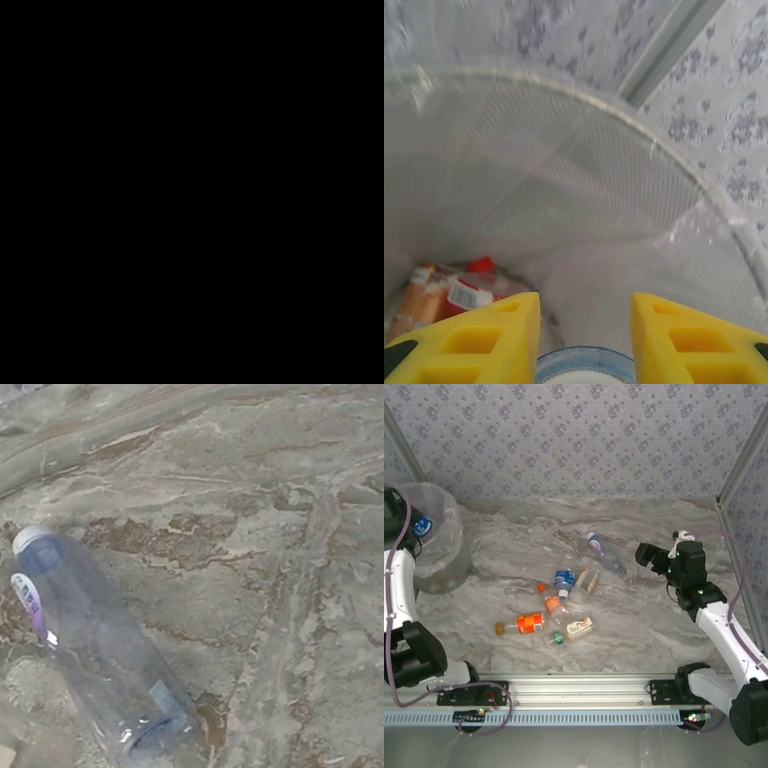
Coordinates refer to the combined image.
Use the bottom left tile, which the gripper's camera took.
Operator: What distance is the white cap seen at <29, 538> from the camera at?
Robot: approximately 0.368 meters
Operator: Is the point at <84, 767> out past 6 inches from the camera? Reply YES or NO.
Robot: YES
